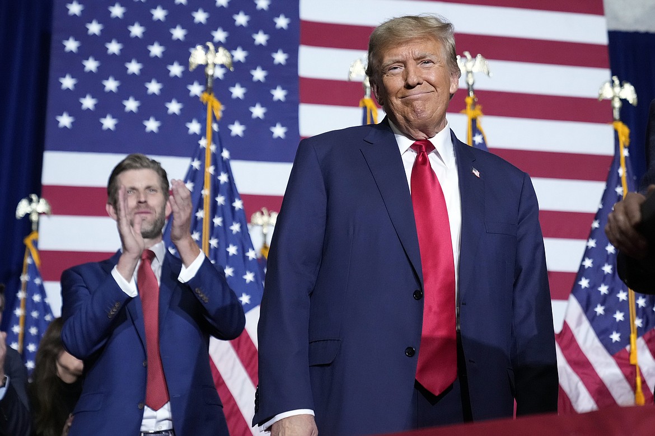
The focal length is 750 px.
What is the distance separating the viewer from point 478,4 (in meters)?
5.43

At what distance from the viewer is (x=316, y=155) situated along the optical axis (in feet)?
6.08

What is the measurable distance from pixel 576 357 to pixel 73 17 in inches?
146

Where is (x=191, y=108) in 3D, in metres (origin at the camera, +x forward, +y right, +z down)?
(4.88, -0.88, -0.71)

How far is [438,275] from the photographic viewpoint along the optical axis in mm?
1740

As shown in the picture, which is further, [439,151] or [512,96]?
[512,96]

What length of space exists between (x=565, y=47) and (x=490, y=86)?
654mm

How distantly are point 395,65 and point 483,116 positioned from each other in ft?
11.1

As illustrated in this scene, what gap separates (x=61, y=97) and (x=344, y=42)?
1.90 metres

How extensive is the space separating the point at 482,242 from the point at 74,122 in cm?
355

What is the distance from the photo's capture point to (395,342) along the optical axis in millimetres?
1670

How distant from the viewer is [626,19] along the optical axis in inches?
253

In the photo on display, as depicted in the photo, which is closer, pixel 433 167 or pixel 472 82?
pixel 433 167

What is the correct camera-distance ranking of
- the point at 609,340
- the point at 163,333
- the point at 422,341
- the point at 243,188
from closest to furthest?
the point at 422,341 → the point at 163,333 → the point at 609,340 → the point at 243,188

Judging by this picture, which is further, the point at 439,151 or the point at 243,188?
the point at 243,188

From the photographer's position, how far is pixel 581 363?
13.0ft

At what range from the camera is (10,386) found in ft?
8.32

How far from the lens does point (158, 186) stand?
2633mm

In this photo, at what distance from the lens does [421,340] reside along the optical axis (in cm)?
170

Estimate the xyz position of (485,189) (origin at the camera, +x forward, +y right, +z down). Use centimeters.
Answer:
(191, 40, -7)

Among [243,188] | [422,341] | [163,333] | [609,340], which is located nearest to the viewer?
[422,341]

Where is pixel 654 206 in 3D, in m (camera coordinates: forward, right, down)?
(1.16, 0.51, -0.02)

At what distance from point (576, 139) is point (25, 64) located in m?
3.82
